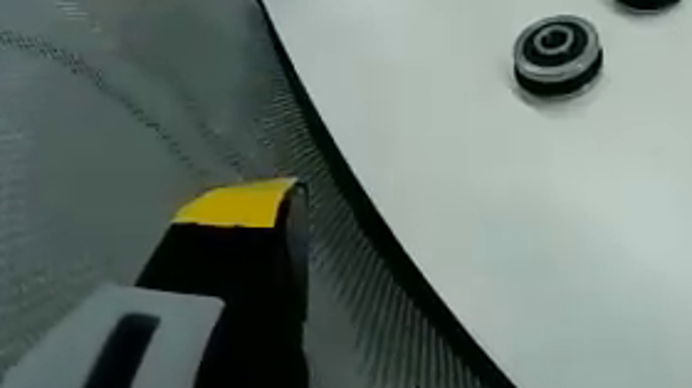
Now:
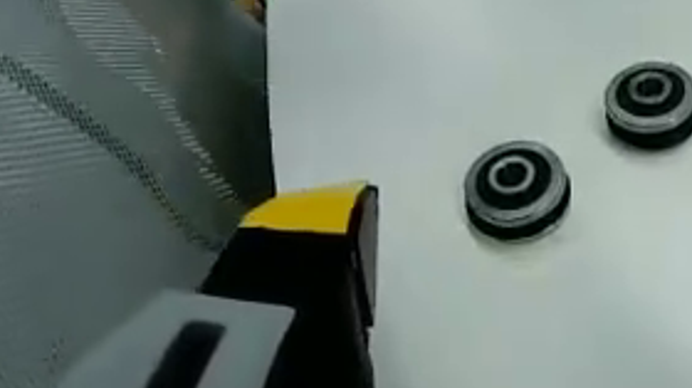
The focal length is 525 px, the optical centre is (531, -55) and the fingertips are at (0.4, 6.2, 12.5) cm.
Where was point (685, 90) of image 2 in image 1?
out of view
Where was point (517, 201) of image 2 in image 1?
[561, 59]
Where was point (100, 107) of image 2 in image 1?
[117, 71]
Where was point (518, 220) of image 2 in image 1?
[566, 74]
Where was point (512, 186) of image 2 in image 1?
[556, 48]
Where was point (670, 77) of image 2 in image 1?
out of view
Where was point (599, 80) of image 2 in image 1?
out of view
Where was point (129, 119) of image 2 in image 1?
[144, 79]
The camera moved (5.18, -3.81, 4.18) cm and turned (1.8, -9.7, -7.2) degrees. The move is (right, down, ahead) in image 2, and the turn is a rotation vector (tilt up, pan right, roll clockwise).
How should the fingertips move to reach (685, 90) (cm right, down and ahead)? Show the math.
In image 1: out of view, so can't triangulate
Depth by eye ≈ 22.1 cm
Right of the camera ≈ 6.9 cm
Down from the camera ≈ 6.5 cm
Offset = (right, down, depth) - fingertips = (6.9, 6.5, 22.1) - (0.4, 6.2, 12.5) = (6.5, 0.3, 9.6) cm
Would the fingertips close on that exact spot? no
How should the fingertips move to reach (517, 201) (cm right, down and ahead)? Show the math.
In image 1: (561, 59)
Lens distortion: large, but it has little effect on this depth
Without the rotation = (561, 59) rotated by (-1.8, 9.7, 7.2) degrees = (636, 88)
Parallax in x = 636 - 517 = 119 px
Pixels from centre = 636 - 531 = 105 px
Depth = (focal length * move right - pixels from centre * move ahead) / parallax = (525 * 5.18 - 105 * 4.18) / 119 = (2719.5 - 438.9) / 119 = 2280.6 / 119 = 19.2 cm
Right of the camera ≈ -0.5 cm
Down from the camera ≈ 10.2 cm
Offset = (right, down, depth) - fingertips = (-0.5, 10.2, 19.2) - (0.4, 6.2, 12.5) = (-0.9, 4.0, 6.7) cm
Would the fingertips close on that exact spot? no
